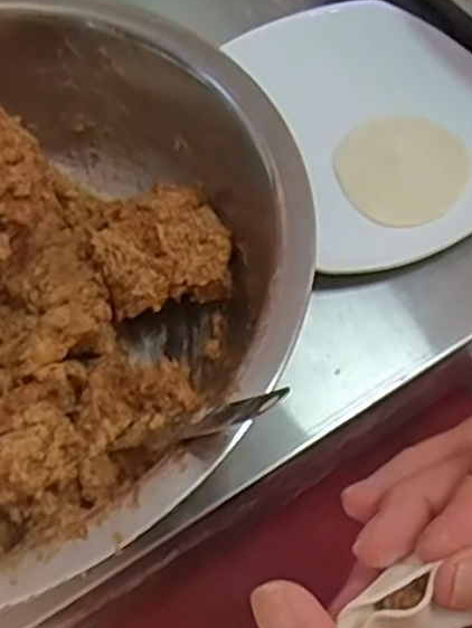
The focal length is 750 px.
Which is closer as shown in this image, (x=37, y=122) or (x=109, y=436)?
(x=109, y=436)

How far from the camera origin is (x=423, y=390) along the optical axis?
37.1 cm

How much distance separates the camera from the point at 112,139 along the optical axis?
1.311 ft

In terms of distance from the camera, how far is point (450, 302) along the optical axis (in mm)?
377

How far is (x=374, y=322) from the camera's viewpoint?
1.203 ft

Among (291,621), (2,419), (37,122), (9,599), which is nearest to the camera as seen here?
(291,621)

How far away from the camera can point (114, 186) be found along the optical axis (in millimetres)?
406

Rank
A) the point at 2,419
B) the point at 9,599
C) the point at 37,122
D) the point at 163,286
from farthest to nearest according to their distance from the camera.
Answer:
the point at 37,122 > the point at 163,286 > the point at 2,419 > the point at 9,599

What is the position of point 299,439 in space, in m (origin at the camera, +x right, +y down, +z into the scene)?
(0.029, 0.058, 0.345)

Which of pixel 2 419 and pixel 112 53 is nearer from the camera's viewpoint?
pixel 2 419

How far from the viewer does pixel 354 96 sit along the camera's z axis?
1.434 ft

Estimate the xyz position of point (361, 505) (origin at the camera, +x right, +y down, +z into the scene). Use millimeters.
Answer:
(41, 63, 246)

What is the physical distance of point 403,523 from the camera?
0.223 m

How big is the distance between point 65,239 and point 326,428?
15.2cm

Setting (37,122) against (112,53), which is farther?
(37,122)

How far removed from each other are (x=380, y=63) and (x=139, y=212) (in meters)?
0.184

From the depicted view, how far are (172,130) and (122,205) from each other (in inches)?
1.91

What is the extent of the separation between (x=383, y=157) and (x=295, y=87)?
0.085 meters

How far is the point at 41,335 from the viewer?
321mm

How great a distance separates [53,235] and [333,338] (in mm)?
141

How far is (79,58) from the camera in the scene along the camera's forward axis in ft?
1.230

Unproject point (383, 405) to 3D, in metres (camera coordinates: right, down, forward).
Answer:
(0.071, 0.044, 0.361)

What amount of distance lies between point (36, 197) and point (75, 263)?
0.057 metres
